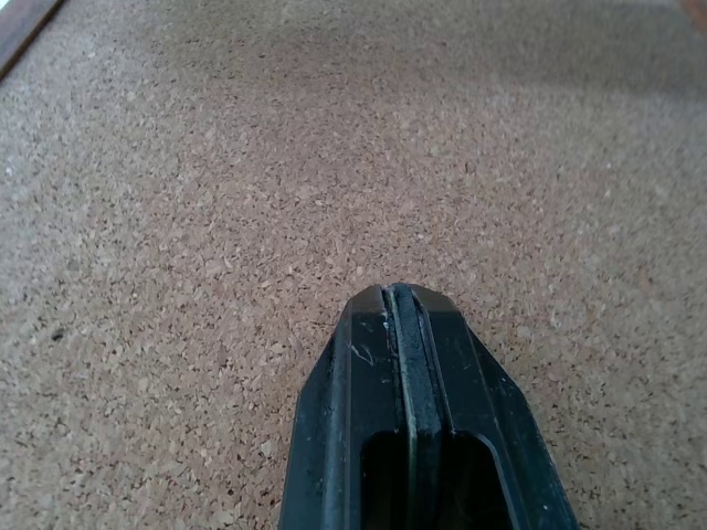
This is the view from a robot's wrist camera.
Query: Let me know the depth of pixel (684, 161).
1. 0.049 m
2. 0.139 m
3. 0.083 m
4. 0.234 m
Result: 2
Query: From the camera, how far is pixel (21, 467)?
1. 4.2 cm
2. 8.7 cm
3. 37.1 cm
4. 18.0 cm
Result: 2
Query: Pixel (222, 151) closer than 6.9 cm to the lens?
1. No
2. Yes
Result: 1
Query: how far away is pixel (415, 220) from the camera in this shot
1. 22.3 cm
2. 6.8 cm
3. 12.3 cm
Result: 3
